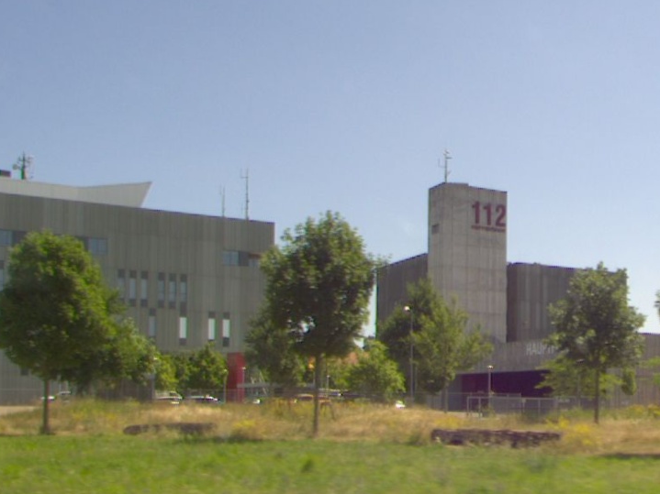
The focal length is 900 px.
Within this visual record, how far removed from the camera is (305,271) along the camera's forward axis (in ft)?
87.6

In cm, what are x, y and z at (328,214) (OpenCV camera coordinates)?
(4, -90, 2710)

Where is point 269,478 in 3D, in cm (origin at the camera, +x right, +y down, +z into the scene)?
(-95, 353, 1437)

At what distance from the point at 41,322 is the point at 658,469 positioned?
23756 millimetres

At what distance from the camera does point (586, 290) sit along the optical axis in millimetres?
35897

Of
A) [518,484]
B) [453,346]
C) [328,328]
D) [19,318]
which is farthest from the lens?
[453,346]

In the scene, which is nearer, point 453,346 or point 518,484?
point 518,484

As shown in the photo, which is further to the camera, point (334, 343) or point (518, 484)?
point (334, 343)

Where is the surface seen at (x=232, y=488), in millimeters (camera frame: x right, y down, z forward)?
(-1253, 3029, 11869)

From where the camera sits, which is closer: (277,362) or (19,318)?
(19,318)

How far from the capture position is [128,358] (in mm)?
55231

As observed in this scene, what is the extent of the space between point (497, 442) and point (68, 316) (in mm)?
17135

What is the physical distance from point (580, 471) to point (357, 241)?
538 inches

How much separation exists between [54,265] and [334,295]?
12.1 metres

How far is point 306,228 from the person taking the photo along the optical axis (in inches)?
1125

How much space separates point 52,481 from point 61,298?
21218 mm

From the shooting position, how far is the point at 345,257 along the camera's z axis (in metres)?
27.0

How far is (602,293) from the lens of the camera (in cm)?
3642

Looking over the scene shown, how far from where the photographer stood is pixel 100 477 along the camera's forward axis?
1504 centimetres

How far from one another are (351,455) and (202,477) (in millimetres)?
6516

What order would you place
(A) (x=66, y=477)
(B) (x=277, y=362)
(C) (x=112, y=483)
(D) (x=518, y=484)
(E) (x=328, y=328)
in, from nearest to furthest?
(D) (x=518, y=484), (C) (x=112, y=483), (A) (x=66, y=477), (E) (x=328, y=328), (B) (x=277, y=362)

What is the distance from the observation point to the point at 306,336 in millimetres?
27283

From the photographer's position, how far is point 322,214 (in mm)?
27416
